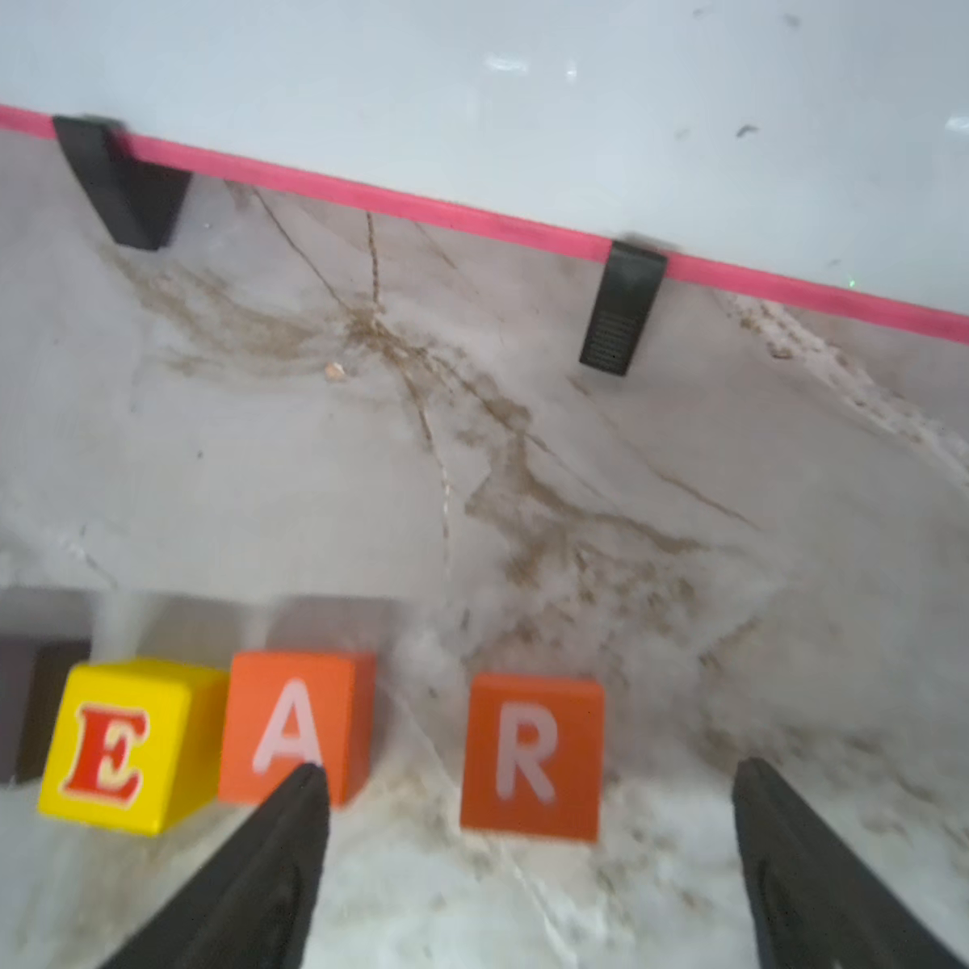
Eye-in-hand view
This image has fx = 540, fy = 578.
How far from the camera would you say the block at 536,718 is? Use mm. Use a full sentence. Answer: The distance between the lens and the block at 536,718 is 119 mm.
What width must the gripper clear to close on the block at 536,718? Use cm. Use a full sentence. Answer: The real-world width of the block at 536,718 is close to 3.0 cm.
